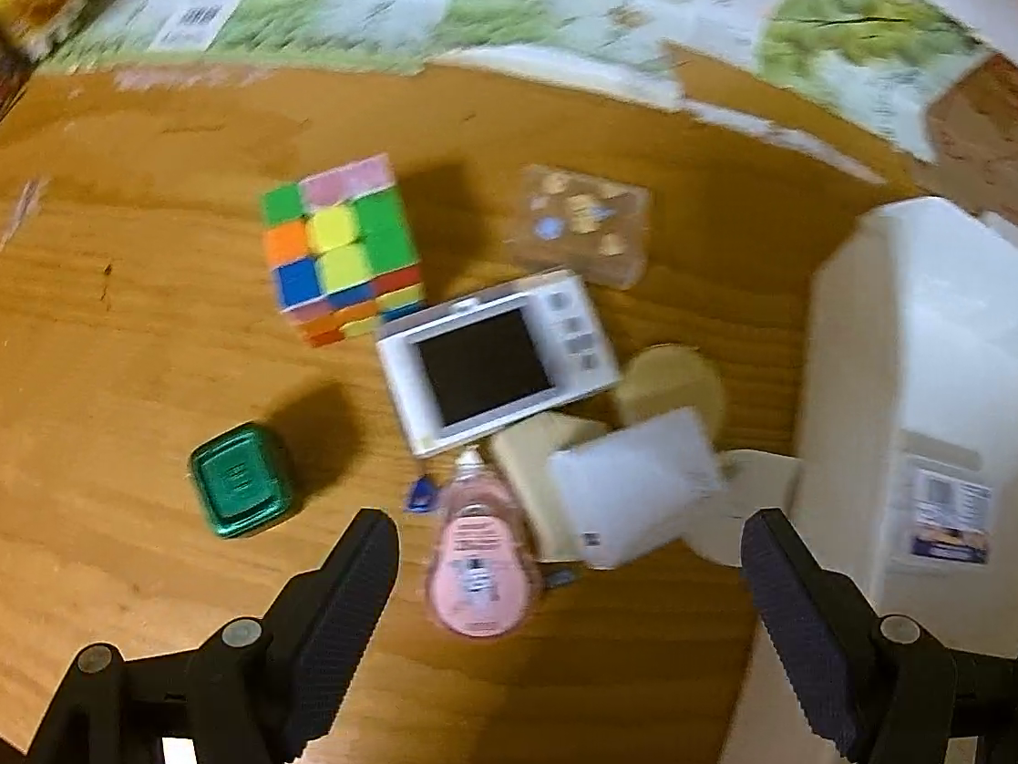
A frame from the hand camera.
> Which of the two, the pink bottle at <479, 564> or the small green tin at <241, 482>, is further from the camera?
pink bottle
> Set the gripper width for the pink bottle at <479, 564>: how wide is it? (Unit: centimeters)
3.8
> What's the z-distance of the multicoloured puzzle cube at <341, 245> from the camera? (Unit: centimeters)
19.2
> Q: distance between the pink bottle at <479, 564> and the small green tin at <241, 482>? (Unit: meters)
0.097
